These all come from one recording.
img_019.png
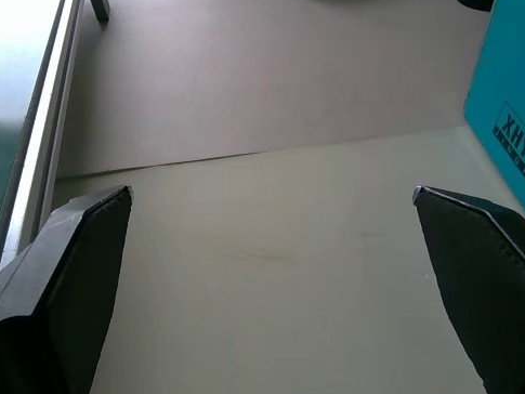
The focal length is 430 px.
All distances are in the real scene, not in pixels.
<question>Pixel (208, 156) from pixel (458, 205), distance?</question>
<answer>8.0 in.</answer>
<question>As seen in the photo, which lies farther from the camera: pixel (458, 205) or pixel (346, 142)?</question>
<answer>Pixel (346, 142).</answer>
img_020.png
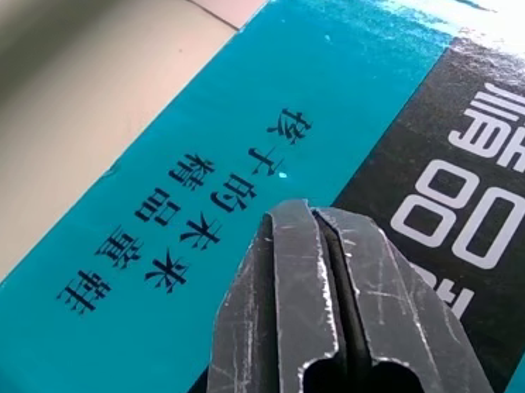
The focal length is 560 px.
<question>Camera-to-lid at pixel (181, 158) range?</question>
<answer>5.5 in.</answer>
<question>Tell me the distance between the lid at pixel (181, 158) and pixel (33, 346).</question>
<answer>2.2 in.</answer>
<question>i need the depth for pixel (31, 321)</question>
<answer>4.9 in.</answer>
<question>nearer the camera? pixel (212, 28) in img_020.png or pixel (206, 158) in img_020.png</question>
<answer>Pixel (206, 158) in img_020.png.</answer>
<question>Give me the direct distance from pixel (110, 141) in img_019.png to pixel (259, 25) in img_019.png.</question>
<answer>7.7 in.</answer>
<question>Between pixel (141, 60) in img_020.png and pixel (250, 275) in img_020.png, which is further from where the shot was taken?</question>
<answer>Pixel (141, 60) in img_020.png.</answer>
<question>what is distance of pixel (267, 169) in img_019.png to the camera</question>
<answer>10.4 in.</answer>
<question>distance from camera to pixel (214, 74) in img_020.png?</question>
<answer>6.1 in.</answer>
